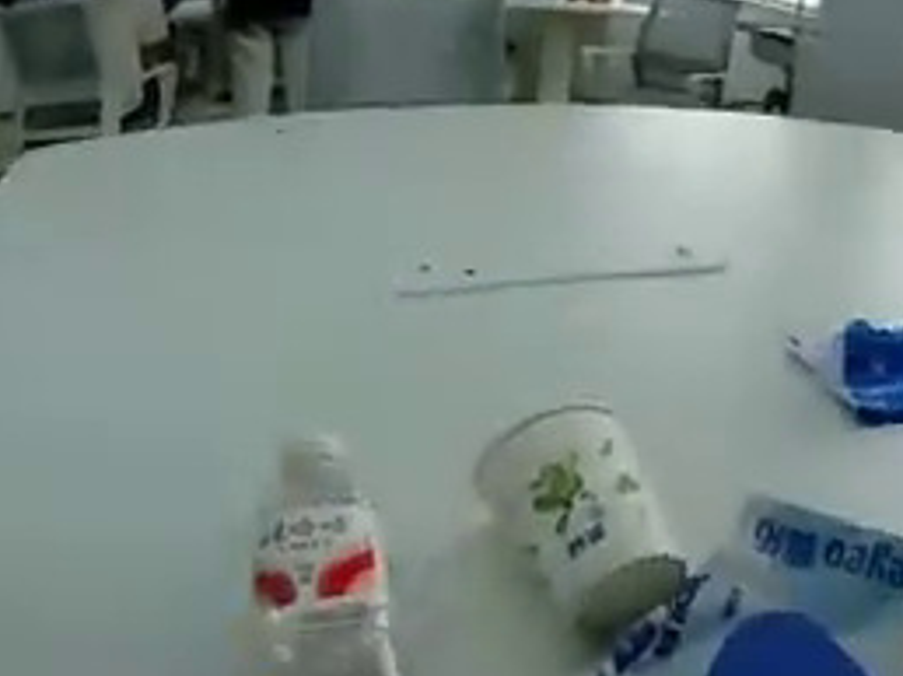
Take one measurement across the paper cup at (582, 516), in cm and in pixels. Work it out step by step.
Physical size: about 5.8 cm
Edge pixels: (521, 552), (646, 481)
Apparent size = sqrt((646 - 521)^2 + (552 - 481)^2) = 144 px
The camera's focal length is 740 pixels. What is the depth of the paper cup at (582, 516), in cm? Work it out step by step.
Depth = focal length * physical size / apparent size = 740 * 5.8 / 144 = 29.8 cm
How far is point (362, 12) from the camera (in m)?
1.49
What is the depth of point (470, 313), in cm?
51.6
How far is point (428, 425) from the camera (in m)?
0.41
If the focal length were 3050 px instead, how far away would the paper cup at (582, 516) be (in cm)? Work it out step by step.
Depth = focal length * physical size / apparent size = 3050 * 5.8 / 144 = 122.8 cm
